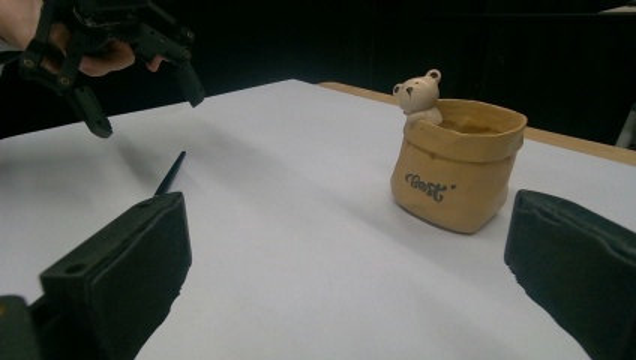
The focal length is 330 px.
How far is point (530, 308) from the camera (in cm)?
17.9
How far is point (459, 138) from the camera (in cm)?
20.2
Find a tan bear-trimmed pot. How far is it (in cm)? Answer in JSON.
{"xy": [458, 153], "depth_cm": 20.7}
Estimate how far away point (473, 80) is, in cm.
148.3
